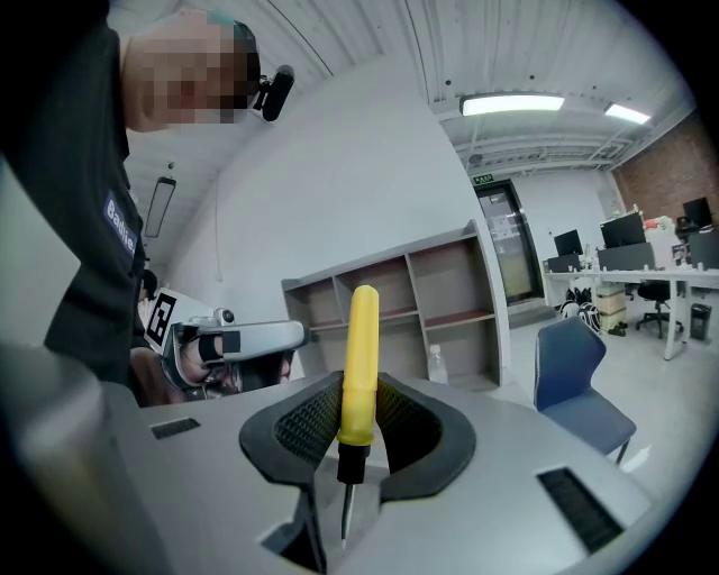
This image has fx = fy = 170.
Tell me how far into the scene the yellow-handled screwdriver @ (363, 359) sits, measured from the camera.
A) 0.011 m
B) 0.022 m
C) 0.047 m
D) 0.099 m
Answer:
D) 0.099 m
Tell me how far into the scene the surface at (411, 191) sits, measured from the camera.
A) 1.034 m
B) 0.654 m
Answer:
B) 0.654 m
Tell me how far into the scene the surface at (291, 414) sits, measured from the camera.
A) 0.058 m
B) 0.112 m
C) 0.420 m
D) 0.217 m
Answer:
A) 0.058 m
